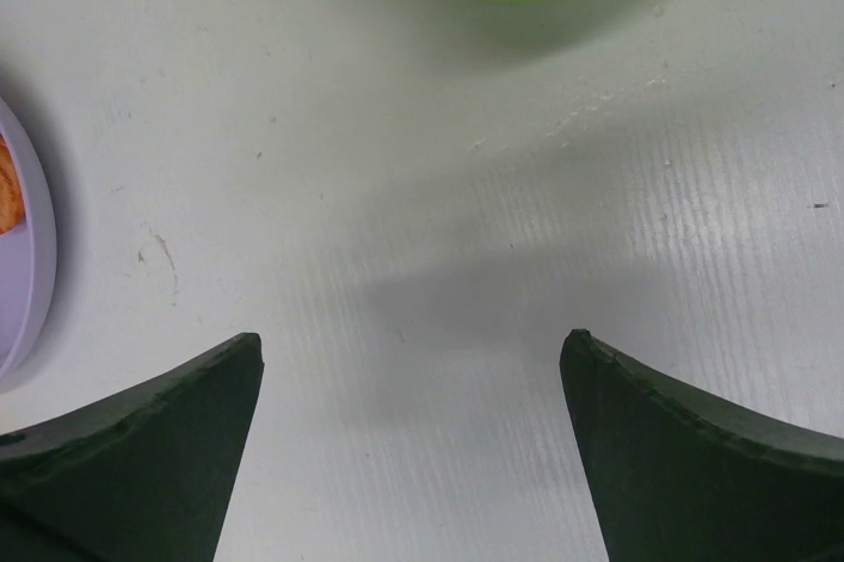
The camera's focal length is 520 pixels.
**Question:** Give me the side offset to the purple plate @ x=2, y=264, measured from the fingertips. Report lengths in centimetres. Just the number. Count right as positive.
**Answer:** -22.9

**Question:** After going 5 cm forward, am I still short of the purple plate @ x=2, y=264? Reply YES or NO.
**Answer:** YES.

